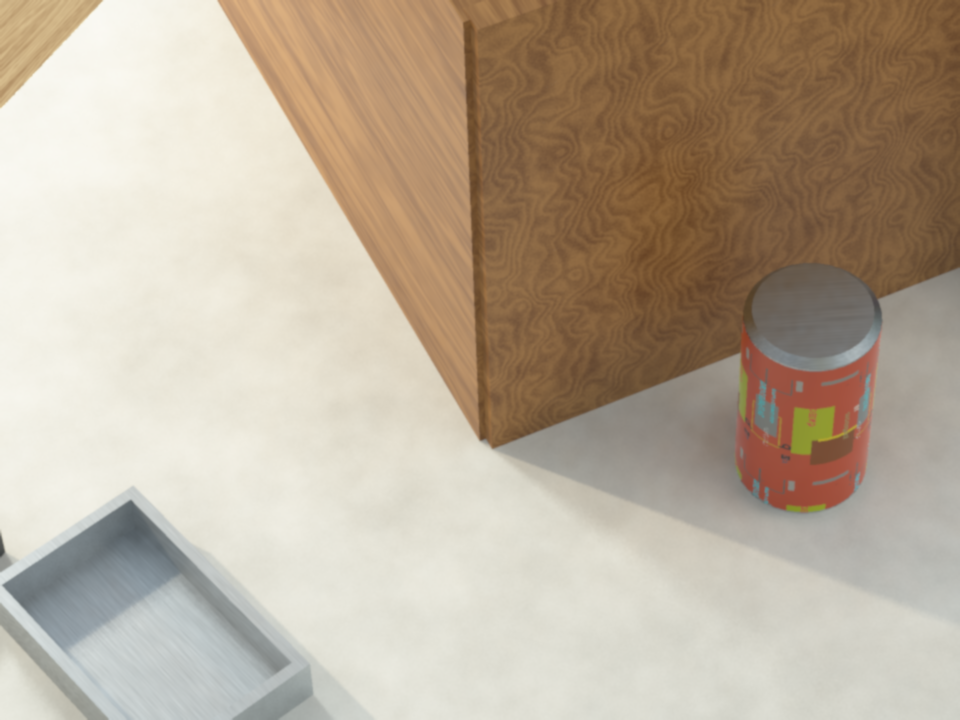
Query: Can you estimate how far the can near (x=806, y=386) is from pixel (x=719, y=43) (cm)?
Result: Taking depth into account, pixel (x=719, y=43) and the can near (x=806, y=386) are 17 cm apart.
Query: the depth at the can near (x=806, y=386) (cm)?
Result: The estimated depth of the can near (x=806, y=386) from the camera is 158 cm.
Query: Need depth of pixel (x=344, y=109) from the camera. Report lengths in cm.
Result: Pixel (x=344, y=109) appears at a camera distance of 172 cm.
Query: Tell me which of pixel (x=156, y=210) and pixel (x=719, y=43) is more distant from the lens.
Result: Between pixel (x=156, y=210) and pixel (x=719, y=43), the more distant from the lens is pixel (x=156, y=210).
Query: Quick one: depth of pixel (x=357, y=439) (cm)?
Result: Measured from the camera, pixel (x=357, y=439) is 170 cm away.
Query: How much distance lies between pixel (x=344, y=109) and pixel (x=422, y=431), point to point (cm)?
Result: The vector from pixel (x=344, y=109) to pixel (x=422, y=431) has a length of 17 cm.
